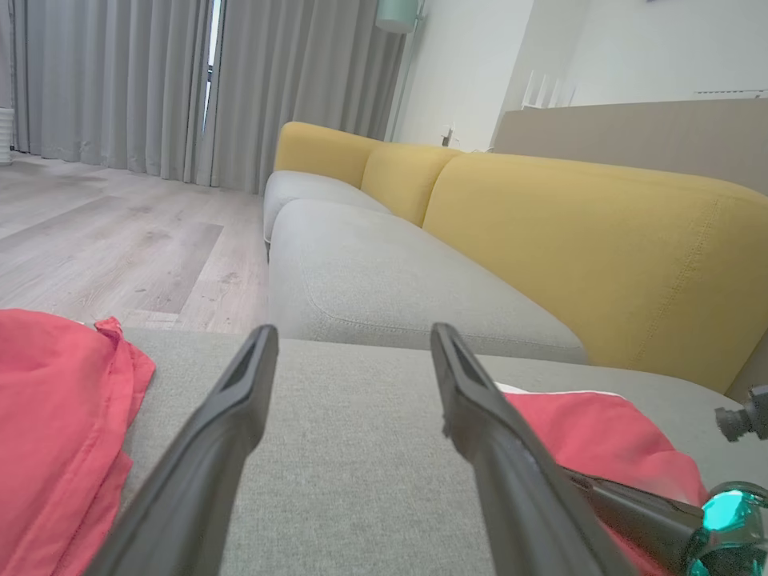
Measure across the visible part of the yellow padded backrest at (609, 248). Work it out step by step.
Real span ~ 40.5 cm
Endpoints: (587, 352), (627, 168)
Apparent span = sqrt((627 - 587)**2 + (352 - 168)**2) = 188 px
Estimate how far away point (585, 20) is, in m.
1.663
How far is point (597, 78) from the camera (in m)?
1.585
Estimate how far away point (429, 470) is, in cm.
26.0
